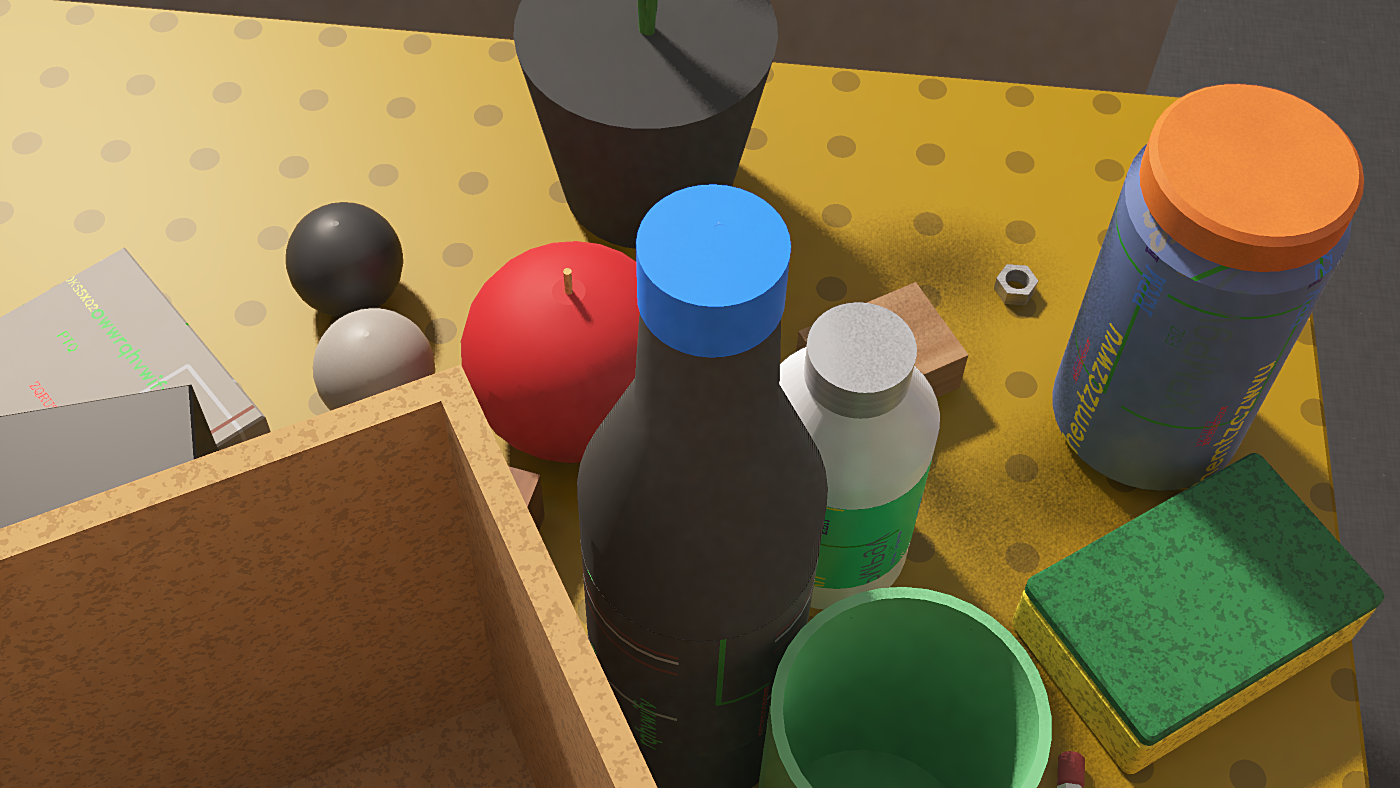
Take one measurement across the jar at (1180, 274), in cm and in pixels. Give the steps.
Physical size ≈ 6.3 cm
Edge pixels: (1106, 234), (1297, 338)
Size in pixels = √((1297 - 1106)² + (338 - 234)²) = 217 px
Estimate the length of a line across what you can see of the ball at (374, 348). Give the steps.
Physical size ≈ 3.7 cm
Edge pixels: (313, 371), (422, 332)
Size in pixels = √((422 - 313)² + (371 - 332)²) = 116 px
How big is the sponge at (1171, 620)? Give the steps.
Physical size ≈ 9.7 cm
Edge pixels: (1061, 688), (1324, 526)
Size in pixels = √((1324 - 1061)² + (688 - 526)²) = 309 px
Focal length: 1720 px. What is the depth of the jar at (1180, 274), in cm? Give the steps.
Depth = focal length · physical size / size in pixels = 1720 · 6.3 / 217 = 49.9 cm
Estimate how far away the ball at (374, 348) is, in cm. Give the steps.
Depth = focal length · physical size / size in pixels = 1720 · 3.7 / 116 = 54.9 cm
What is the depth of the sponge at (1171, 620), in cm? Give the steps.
Depth = focal length · physical size / size in pixels = 1720 · 9.7 / 309 = 54.0 cm
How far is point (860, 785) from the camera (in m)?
0.51
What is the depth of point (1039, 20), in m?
0.95
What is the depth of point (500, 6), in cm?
98.3
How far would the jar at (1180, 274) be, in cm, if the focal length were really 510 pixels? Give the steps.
Depth = focal length · physical size / size in pixels = 510 · 6.3 / 217 = 14.8 cm
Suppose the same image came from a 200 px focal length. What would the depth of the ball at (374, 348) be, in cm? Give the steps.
Depth = focal length · physical size / size in pixels = 200 · 3.7 / 116 = 6.4 cm
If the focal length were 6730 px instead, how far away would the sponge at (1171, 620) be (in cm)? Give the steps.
Depth = focal length · physical size / size in pixels = 6730 · 9.7 / 309 = 211.3 cm
